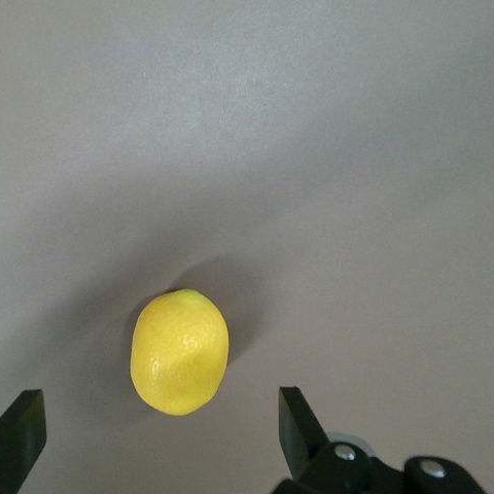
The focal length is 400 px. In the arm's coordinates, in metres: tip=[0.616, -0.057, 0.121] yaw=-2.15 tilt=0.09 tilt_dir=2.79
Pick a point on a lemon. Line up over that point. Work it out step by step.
Lemon: at (180, 344)
Going straight down, the gripper lands at: (166, 320)
Offset right in the picture ≈ 0.008 m
Offset up in the picture ≈ -0.012 m
Picture right, in the arm's axes = (cos(yaw), sin(yaw)) = (cos(-2.15), sin(-2.15)) = (-0.547, -0.837)
Picture up, in the arm's axes = (-sin(yaw), cos(yaw)) = (0.837, -0.547)
Move = offset right * picture right + offset up * picture up = 0.008 * (-0.547, -0.837) + (-0.012) * (0.837, -0.547) = (-0.014, 0.000) m
New position = tip + move = (0.616, -0.057) + (-0.014, 0.000) = (0.602, -0.057) m
Length of the move = sqrt((-0.014)^2 + 0.000^2) = 0.014 m
Lined up before moving (within 0.02 m)? 0.014 < 0.02, so yes
